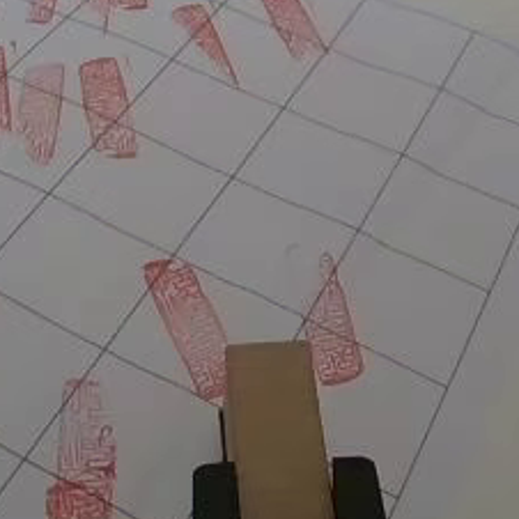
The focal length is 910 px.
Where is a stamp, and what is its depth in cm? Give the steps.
Location: (279, 439)
Edge pixels: (234, 478), (330, 467)
Span in pixels = sqrt((330 - 234)^2 + (478 - 467)^2) = 97 px
Physical span ≈ 1.7 cm
Depth = focal length * physical span / span in pixels = 910 * 1.7 / 97 = 15.9 cm
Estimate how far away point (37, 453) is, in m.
0.21
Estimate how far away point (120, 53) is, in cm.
27.0
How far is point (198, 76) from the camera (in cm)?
26.6
